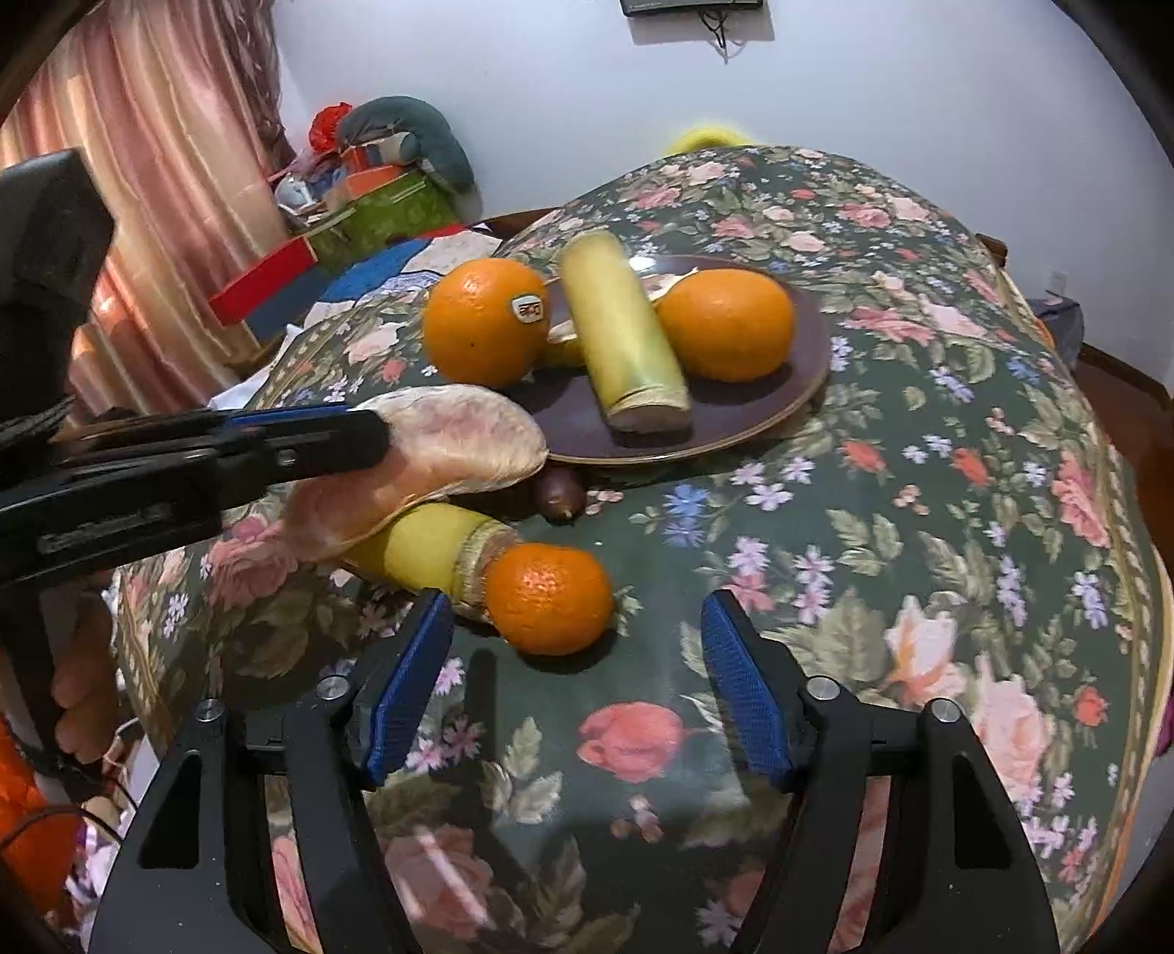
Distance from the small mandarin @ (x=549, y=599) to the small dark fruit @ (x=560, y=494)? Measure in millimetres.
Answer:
59 millimetres
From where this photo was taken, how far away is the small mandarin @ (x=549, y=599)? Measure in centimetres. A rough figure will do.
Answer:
12 centimetres
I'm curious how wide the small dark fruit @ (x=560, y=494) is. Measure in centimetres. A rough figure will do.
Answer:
2 centimetres
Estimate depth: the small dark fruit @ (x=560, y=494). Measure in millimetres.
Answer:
170 millimetres
